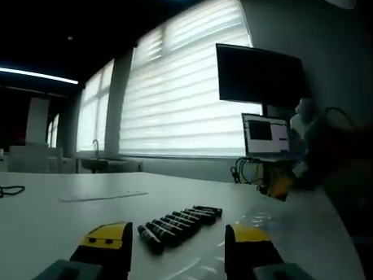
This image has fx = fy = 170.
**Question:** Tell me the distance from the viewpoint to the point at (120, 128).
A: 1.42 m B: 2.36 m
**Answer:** B

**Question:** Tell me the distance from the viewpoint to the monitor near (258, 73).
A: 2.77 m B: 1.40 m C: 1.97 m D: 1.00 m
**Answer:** D

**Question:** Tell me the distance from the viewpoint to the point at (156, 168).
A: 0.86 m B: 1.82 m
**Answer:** B

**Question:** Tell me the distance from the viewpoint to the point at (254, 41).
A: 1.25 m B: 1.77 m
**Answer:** A

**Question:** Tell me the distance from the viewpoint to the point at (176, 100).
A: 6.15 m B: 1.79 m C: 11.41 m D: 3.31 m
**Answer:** B

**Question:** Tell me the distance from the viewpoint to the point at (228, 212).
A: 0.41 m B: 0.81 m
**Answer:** A

